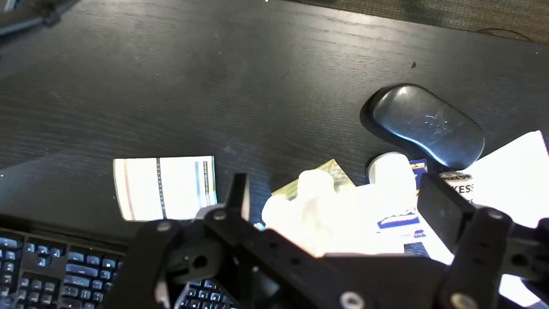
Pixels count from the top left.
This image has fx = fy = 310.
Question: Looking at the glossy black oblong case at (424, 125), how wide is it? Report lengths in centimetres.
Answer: Approx. 6.6 centimetres

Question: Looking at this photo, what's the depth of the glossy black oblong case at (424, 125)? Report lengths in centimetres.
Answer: Approx. 42.5 centimetres

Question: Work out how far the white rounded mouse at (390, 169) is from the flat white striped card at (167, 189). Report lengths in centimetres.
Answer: Approx. 33.4 centimetres

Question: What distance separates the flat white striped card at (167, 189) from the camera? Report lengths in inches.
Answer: Approx. 18.9 inches

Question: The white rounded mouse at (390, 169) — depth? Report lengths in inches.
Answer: Approx. 18.0 inches

